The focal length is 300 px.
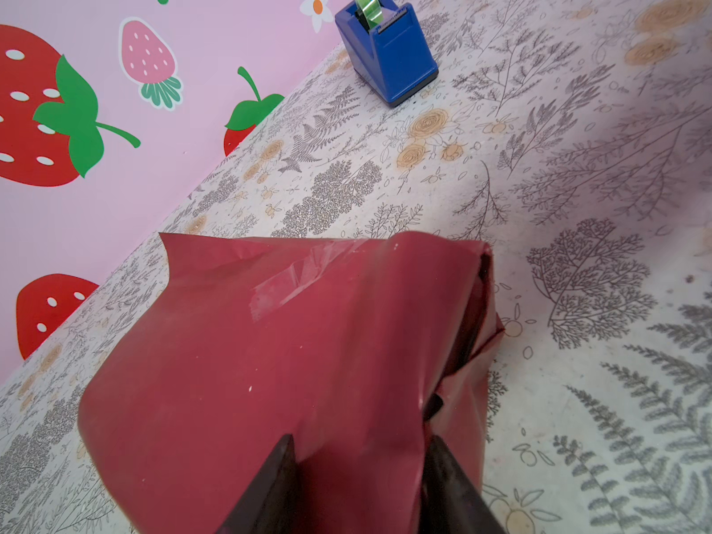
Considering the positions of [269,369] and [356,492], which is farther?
[269,369]

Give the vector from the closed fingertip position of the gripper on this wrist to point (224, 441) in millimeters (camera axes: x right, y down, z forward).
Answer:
(-50, 6, 18)

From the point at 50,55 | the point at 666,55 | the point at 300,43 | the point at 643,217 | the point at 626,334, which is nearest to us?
the point at 626,334

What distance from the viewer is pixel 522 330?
15.6 centimetres

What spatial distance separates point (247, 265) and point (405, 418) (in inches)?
4.64

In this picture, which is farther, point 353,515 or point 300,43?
point 300,43

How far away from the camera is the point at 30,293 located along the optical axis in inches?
18.22

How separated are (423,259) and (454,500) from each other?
59 millimetres

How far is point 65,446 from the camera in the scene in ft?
0.970

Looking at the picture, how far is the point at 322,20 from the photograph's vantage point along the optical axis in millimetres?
553

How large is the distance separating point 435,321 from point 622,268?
13.0 cm

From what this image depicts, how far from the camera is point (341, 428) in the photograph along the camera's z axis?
8.7cm

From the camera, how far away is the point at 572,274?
15.9 cm

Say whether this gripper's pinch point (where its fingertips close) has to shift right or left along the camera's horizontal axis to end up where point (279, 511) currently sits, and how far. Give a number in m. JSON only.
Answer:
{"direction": "left", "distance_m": 0.020}

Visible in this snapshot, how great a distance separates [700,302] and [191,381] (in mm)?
229

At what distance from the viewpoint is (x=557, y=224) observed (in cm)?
17.8

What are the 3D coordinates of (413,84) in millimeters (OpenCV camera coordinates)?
(62, -182, 326)

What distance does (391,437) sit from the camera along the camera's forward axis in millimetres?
78

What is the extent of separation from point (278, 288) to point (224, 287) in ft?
0.133

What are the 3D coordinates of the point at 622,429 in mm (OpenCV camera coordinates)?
(110, 63, 118)

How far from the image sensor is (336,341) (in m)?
0.108

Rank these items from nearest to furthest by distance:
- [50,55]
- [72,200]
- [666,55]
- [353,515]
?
1. [353,515]
2. [666,55]
3. [50,55]
4. [72,200]

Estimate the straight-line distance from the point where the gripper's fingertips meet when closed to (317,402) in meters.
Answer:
0.020

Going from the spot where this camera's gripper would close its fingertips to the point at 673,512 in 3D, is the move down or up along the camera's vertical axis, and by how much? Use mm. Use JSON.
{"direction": "down", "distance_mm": 27}

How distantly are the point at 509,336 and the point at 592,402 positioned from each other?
0.140 feet

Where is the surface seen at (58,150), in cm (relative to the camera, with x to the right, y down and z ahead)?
(-40.8, -15.0, 42.8)

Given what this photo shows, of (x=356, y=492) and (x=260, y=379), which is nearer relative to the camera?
(x=356, y=492)
